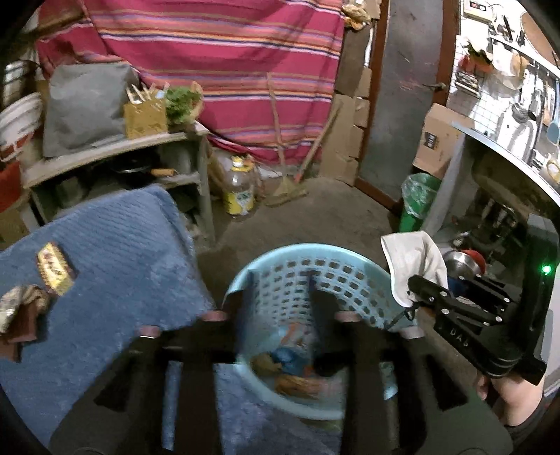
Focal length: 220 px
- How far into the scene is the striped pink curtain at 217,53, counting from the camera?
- Looks like 81.3 centimeters.
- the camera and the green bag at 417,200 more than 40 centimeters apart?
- yes
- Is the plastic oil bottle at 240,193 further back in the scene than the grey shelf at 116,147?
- yes
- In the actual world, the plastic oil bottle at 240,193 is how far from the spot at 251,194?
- Roughly 6.9 centimeters in a straight line.
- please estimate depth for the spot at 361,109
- The depth is 133.7 centimeters.
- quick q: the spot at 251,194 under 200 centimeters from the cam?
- yes
